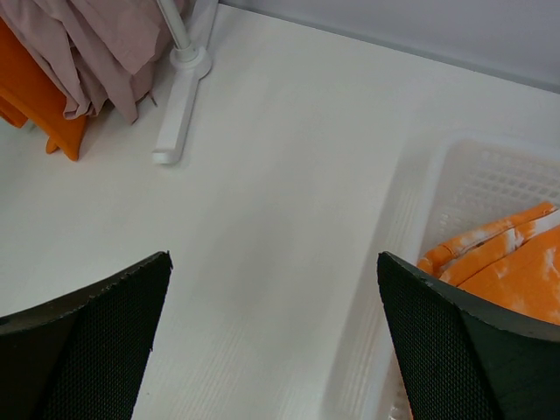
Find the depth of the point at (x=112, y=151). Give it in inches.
19.0 inches.
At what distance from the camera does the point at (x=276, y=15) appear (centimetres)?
59.6 centimetres.
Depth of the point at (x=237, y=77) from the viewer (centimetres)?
52.4 centimetres.
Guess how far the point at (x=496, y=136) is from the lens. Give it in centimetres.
33.8 centimetres.
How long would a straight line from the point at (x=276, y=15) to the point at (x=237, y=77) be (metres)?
0.167 metres.
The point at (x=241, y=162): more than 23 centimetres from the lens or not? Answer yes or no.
Yes.
